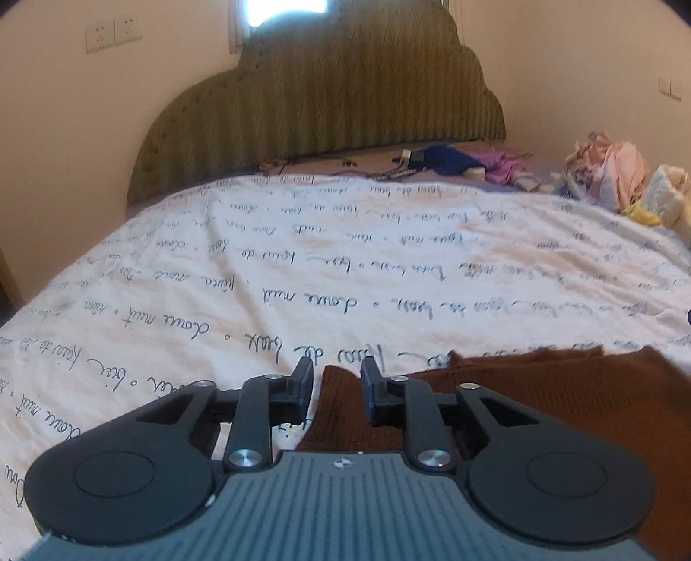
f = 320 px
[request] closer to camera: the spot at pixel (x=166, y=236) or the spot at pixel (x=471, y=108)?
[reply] The spot at pixel (x=166, y=236)
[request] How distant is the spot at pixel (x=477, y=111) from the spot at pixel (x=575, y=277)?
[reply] About 161.0cm
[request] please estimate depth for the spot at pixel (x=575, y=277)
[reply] About 33.5cm
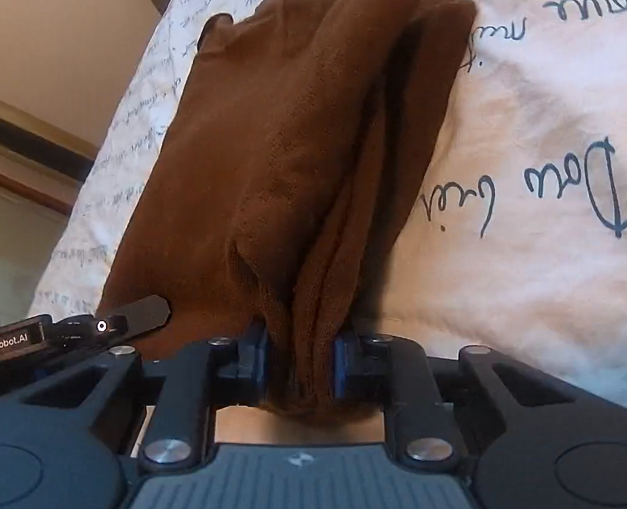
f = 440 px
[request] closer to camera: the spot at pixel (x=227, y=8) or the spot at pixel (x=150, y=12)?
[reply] The spot at pixel (x=227, y=8)
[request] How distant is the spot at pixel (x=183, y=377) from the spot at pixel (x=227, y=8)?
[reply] About 46.5cm
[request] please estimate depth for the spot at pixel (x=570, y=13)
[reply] About 12.0cm
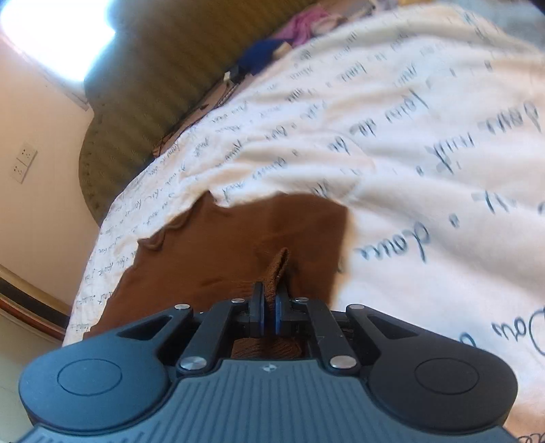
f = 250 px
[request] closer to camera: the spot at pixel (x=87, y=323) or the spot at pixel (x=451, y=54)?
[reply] The spot at pixel (x=451, y=54)
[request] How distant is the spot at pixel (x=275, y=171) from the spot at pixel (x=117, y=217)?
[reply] About 51.1cm
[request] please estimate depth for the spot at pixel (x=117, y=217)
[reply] About 56.7cm
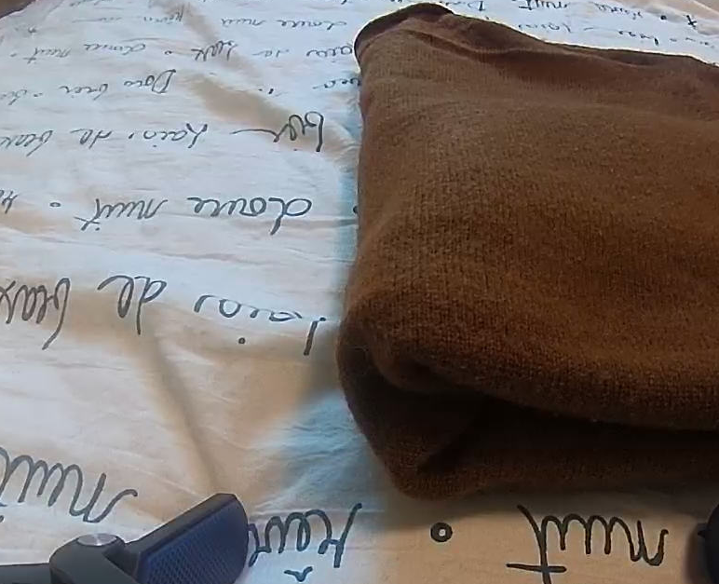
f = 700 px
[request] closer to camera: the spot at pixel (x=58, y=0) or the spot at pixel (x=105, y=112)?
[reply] The spot at pixel (x=105, y=112)
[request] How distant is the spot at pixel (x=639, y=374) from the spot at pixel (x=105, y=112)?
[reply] About 30.9cm
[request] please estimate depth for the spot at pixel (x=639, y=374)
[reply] About 12.1cm
